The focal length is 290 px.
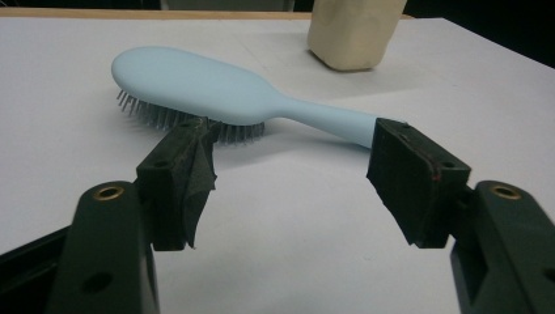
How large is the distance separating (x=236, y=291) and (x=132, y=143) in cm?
13.0

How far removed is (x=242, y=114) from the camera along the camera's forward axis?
197mm

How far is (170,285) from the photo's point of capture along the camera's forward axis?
137 millimetres

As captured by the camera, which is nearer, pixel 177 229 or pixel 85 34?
pixel 177 229

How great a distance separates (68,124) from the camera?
0.676ft

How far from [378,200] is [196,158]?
0.486ft

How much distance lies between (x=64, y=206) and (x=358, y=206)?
0.585 ft

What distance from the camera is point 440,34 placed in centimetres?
54.8

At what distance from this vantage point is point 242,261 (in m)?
0.152

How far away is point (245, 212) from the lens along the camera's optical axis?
0.175m

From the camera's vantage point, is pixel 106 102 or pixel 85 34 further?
pixel 85 34

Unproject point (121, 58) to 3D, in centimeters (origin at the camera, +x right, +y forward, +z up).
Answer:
(-10.7, 19.2, 6.8)

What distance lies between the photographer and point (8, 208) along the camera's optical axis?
0.500 feet

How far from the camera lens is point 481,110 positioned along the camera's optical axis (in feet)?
1.091

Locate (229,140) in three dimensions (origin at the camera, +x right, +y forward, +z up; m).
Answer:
(-0.037, 0.221, 0.013)

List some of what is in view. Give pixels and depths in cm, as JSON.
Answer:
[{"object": "hairbrush", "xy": [223, 92], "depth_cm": 19.9}]

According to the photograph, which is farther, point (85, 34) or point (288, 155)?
point (85, 34)

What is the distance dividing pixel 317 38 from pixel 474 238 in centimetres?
32.0
